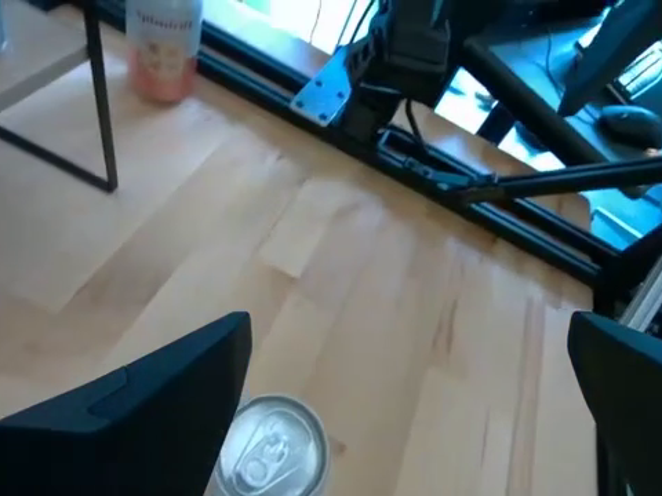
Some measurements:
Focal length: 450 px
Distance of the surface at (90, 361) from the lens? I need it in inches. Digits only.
12.7
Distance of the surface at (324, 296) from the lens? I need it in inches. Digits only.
16.1
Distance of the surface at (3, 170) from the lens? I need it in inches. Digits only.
15.2
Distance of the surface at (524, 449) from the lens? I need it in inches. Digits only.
15.1
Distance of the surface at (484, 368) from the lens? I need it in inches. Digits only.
16.5
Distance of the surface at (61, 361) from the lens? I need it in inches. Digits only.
12.5
